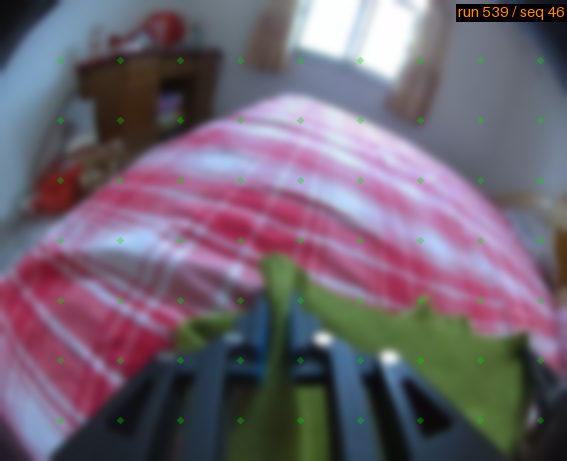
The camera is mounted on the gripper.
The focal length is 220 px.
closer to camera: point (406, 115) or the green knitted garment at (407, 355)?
the green knitted garment at (407, 355)
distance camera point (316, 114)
63 centimetres
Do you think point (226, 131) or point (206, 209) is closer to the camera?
point (206, 209)
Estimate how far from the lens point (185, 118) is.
153 centimetres
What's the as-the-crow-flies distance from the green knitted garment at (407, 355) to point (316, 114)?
72 centimetres
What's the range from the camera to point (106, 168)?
88 centimetres
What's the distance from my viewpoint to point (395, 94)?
128 centimetres
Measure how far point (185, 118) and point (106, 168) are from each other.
93 centimetres
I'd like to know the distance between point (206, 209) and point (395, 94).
192 centimetres
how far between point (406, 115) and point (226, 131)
173 centimetres
